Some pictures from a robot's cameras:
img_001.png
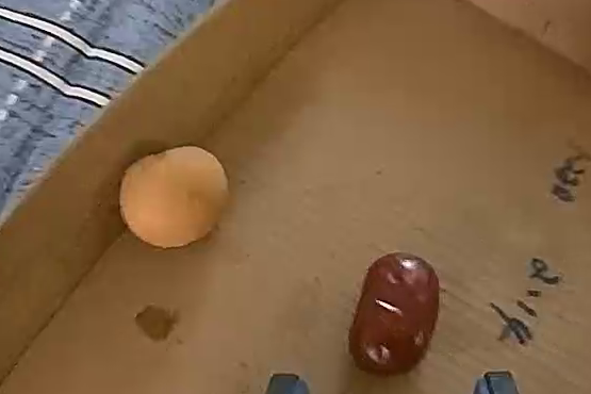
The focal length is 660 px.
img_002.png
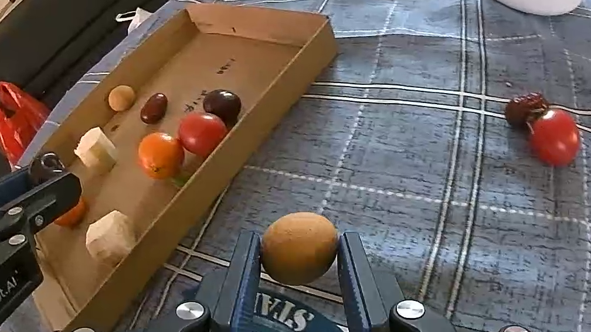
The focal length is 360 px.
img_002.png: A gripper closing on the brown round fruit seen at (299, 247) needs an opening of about 2.5 cm.
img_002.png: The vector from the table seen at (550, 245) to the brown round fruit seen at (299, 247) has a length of 13.8 cm.
